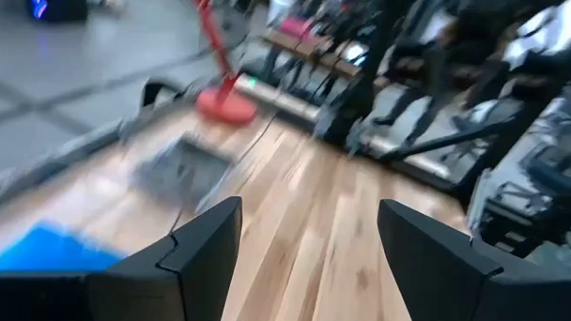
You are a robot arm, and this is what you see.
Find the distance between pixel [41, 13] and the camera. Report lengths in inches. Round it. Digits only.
114
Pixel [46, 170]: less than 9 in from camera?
nope
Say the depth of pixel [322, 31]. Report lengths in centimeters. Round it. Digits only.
204
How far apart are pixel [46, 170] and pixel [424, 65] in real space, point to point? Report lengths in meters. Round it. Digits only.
0.54
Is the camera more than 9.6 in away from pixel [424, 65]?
yep
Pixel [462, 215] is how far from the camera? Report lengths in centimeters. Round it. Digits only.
74
